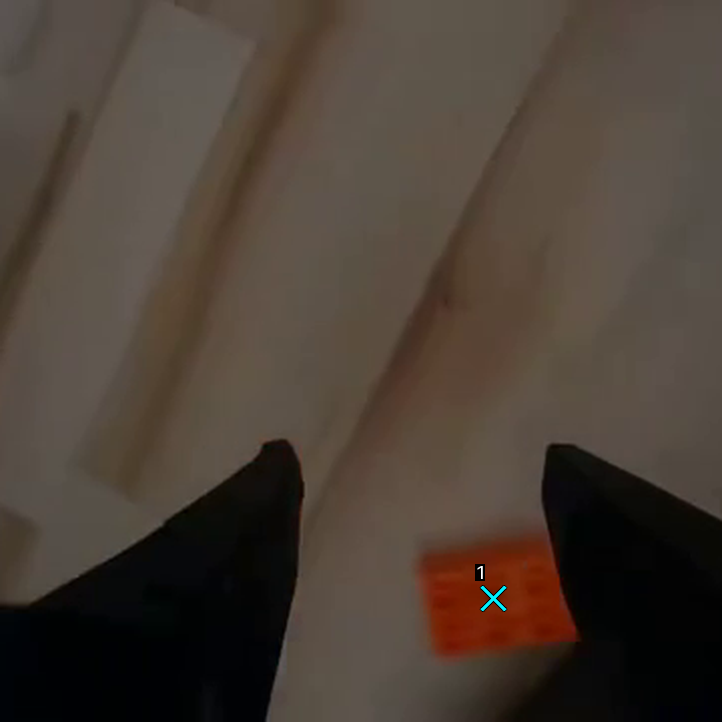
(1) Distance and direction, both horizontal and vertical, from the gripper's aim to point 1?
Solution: right by 3.3 cm, down by 9.9 cm
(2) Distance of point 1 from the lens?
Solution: about 22.8 cm
